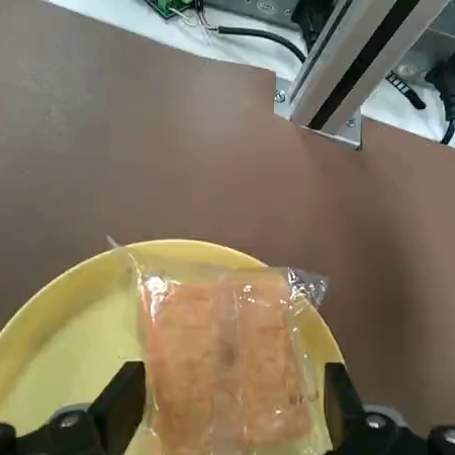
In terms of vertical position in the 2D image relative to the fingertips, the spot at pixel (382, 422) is further down.
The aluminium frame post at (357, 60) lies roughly 8 inches from the fingertips.
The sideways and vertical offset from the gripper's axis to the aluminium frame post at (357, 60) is 3 inches right and 6 inches up.
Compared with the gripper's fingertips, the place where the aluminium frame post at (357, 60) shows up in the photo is higher.
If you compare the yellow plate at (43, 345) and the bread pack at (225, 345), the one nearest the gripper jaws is the bread pack.
